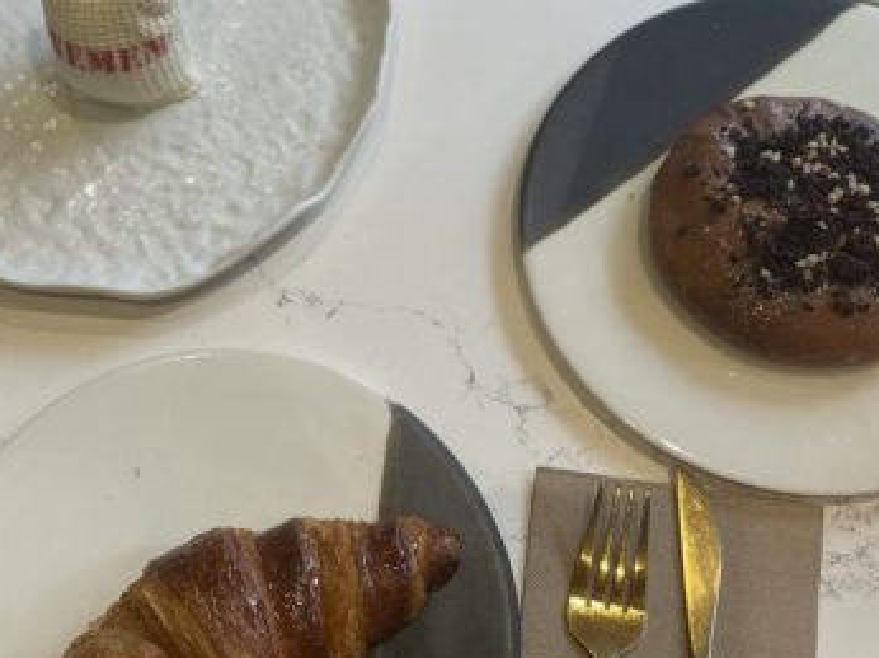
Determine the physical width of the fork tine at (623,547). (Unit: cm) 0.4 cm
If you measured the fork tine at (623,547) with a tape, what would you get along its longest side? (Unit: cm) 3.9 cm
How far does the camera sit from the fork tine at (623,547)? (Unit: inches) 22.2 in
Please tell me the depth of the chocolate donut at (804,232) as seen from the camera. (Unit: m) 0.578 m
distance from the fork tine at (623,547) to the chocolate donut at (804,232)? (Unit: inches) 4.8 in
